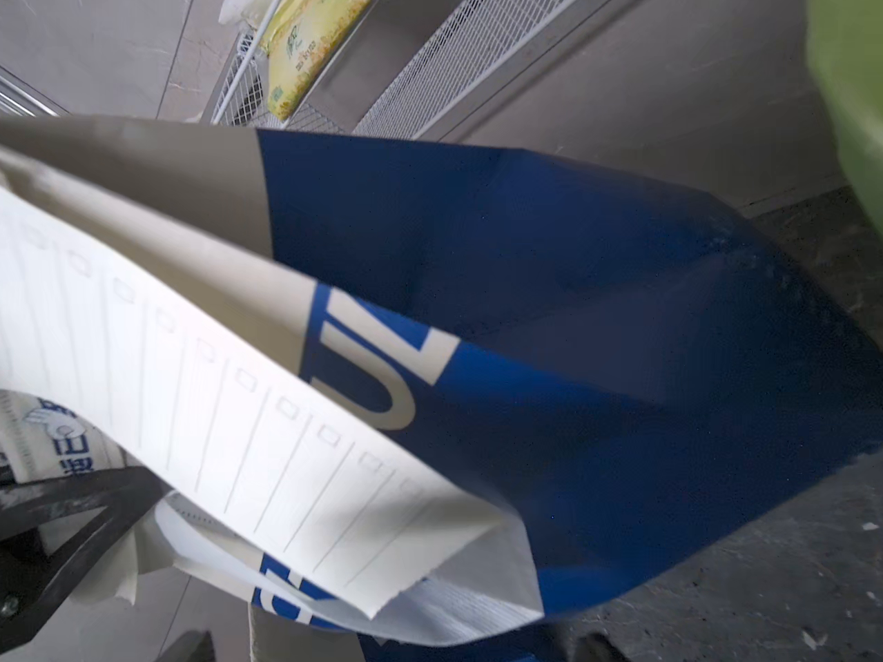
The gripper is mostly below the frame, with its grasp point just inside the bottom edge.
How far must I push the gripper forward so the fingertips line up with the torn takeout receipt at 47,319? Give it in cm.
3.5 cm.

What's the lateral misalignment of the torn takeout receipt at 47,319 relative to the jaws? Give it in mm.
78 mm left.

